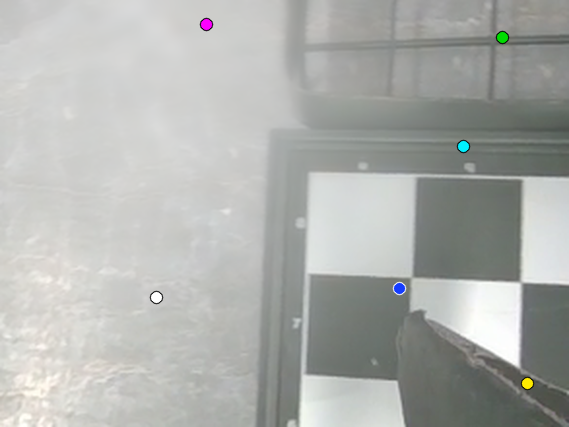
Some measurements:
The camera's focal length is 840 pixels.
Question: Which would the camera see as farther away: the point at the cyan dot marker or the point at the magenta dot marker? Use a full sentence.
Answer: Of the two, the point at the cyan dot marker and the point at the magenta dot marker, the farther is the point at the magenta dot marker.

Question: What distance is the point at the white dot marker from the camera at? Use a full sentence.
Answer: The estimated depth of the point at the white dot marker from the camera is 33.8 centimeters.

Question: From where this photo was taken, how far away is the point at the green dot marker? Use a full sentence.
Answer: The depth of the point at the green dot marker is 31.7 centimeters.

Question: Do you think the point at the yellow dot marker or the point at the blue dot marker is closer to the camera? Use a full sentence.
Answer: Of the point at the yellow dot marker and the point at the blue dot marker, nearest the camera position is the point at the yellow dot marker.

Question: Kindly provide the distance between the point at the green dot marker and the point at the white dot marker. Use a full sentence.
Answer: The Euclidean distance from the point at the green dot marker to the point at the white dot marker measures 16.3 centimeters.

